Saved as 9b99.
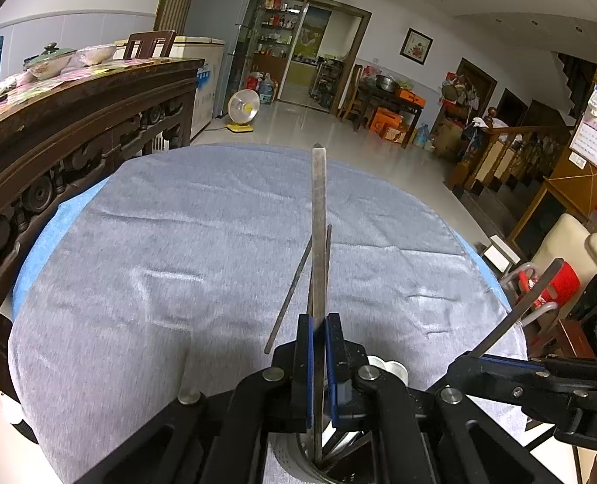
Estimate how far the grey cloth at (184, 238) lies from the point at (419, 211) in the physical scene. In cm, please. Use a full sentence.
The distance from the point at (419, 211) to the grey cloth at (184, 238) is 53.3 centimeters.
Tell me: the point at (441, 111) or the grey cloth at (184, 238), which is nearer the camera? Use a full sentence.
Of the point at (441, 111) and the grey cloth at (184, 238), the one in front from the camera's view is the grey cloth at (184, 238).
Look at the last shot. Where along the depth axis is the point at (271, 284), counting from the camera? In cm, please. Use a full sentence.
By my estimate, the point at (271, 284) is 33.2 centimeters from the camera.
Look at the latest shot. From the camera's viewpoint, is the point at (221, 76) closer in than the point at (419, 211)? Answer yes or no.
no
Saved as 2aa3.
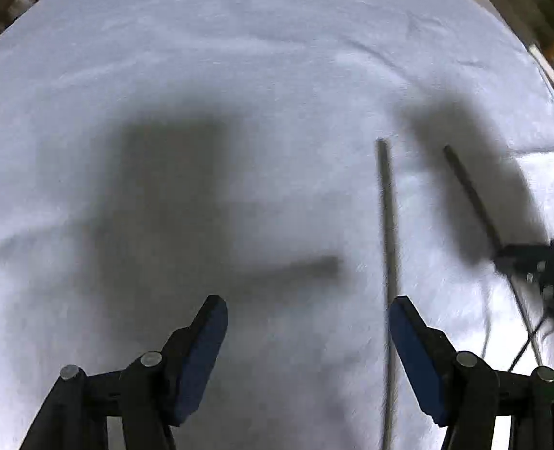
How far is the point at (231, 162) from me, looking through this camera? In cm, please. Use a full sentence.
The estimated depth of the point at (231, 162) from the camera is 16.4 centimeters.
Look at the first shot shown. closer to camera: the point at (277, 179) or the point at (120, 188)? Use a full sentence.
Measured from the camera, the closer of the point at (277, 179) and the point at (120, 188) is the point at (120, 188).
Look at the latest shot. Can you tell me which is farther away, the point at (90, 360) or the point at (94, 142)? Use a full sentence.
When the point at (90, 360) and the point at (94, 142) are compared by camera distance, the farther is the point at (94, 142).
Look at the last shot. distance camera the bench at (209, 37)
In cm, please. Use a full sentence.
The z-distance from the camera to the bench at (209, 37) is 18.1 centimeters.
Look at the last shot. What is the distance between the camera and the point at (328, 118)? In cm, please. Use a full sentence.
In camera coordinates, the point at (328, 118) has a depth of 17.9 centimeters.
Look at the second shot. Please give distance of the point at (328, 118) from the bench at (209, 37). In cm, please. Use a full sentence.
The point at (328, 118) and the bench at (209, 37) sit about 10.7 centimeters from each other.
